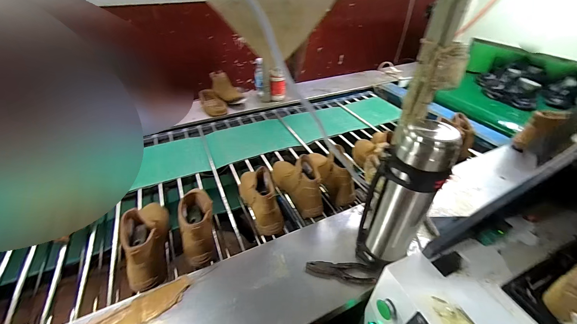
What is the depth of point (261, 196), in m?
0.785
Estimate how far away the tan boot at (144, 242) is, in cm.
71.0
